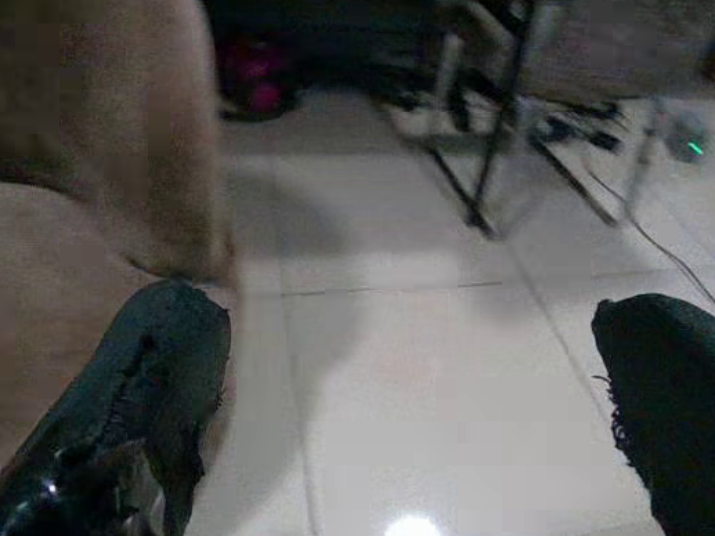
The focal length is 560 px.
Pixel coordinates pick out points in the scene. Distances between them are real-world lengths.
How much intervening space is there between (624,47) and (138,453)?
1.176 metres

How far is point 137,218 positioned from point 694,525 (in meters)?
0.627

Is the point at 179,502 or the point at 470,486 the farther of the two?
the point at 470,486

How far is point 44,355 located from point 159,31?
1.132ft

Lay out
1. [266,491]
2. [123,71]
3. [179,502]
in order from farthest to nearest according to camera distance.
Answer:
[266,491], [123,71], [179,502]

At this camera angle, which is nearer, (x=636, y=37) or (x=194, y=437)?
(x=194, y=437)

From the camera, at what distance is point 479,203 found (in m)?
1.362

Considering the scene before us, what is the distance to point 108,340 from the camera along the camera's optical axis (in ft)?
0.265

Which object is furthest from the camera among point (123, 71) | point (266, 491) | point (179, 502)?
point (266, 491)

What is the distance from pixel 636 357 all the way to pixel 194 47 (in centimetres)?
59.1

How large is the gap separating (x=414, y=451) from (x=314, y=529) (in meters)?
0.206

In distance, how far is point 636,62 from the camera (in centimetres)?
105.8

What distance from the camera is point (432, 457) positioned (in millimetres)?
939

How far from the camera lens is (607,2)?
0.957 m

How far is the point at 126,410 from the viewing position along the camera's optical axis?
0.214 ft

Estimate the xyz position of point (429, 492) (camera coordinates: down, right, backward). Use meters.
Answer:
(0.359, 0.115, -0.899)

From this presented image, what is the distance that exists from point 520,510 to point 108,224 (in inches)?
28.88

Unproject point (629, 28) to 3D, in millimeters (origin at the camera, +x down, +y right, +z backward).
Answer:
(-431, 490, -995)

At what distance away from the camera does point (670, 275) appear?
1.275 metres

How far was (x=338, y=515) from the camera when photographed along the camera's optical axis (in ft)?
2.829

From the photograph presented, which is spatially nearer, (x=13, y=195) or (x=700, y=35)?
(x=13, y=195)

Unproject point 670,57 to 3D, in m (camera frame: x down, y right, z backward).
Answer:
(-0.401, 0.595, -1.052)

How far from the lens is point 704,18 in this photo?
3.235 ft
